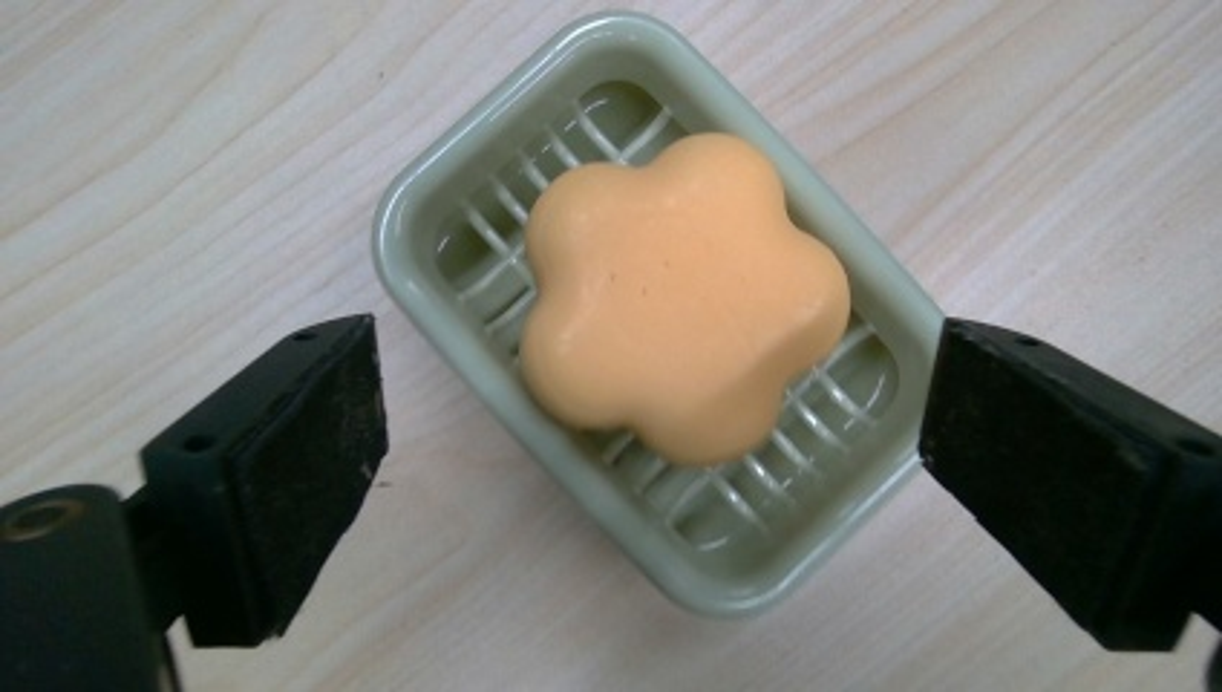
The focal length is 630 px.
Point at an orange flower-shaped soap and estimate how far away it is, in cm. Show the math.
Pixel: (681, 295)
Edges: (684, 139), (684, 465)
Span in the image = 465 − 139 = 326 px
Physical span ≈ 6.5 cm
Distance from the camera = focal length × physical span ÷ span in the image = 630 × 6.5 ÷ 326 = 12.6 cm
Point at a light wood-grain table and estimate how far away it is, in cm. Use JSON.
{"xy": [174, 131], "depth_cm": 16.6}
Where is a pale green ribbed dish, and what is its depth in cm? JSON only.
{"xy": [433, 185], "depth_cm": 13.3}
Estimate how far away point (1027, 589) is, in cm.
16.4
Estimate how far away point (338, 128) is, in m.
0.17
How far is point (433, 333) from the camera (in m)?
0.13
